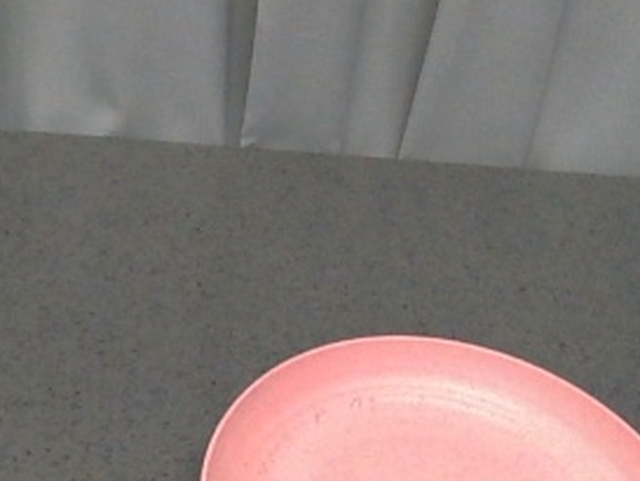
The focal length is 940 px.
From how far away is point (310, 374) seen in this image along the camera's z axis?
49.3cm

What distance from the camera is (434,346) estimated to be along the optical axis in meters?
0.518

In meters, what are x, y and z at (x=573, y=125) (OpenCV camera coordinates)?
(0.195, -0.090, 0.755)

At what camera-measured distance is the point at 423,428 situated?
494 mm

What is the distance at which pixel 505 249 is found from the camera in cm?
66.7

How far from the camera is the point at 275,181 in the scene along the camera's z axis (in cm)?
70.5

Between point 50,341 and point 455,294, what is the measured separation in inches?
10.17

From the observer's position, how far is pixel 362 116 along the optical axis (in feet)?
2.436

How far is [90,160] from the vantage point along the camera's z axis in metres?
0.701

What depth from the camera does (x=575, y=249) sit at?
67.9 cm

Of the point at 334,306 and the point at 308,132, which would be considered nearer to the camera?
the point at 334,306

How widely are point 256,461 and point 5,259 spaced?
23.6cm

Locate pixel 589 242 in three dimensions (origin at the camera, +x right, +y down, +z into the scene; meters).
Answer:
(0.189, 0.002, 0.690)

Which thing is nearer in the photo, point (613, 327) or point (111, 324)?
point (111, 324)

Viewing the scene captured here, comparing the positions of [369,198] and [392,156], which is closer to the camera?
[369,198]

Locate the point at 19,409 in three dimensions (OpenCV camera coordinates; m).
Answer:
(-0.157, 0.088, 0.476)

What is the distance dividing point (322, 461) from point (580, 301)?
24.2 centimetres

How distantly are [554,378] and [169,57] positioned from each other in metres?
0.374

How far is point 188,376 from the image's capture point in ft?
1.689

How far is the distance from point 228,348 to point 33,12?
1.041ft

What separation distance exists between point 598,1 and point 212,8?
280 millimetres

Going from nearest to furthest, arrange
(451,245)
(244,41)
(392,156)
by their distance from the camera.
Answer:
(451,245), (244,41), (392,156)

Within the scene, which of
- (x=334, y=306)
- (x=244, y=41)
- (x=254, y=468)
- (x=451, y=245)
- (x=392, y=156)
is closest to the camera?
(x=254, y=468)
